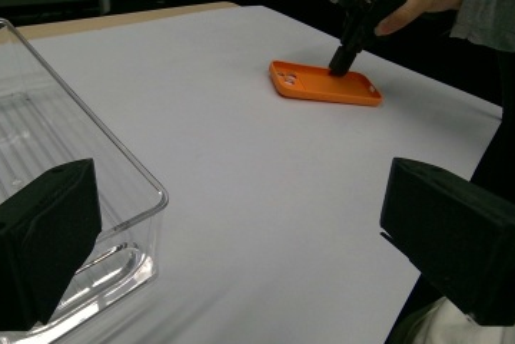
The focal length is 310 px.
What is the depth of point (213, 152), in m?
0.302
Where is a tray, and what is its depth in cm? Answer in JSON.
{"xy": [7, 125], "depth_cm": 28.1}
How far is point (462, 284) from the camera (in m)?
0.070
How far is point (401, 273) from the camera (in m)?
0.237
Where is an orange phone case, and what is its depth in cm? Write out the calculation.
Pixel: (302, 82)
Endpoints: (270, 77), (379, 93)
Apparent size = sqrt((379 - 270)^2 + (93 - 77)^2) = 110 px
True size ≈ 16.0 cm
Depth = focal length * true size / apparent size = 310 * 16.0 / 110 = 45.1 cm
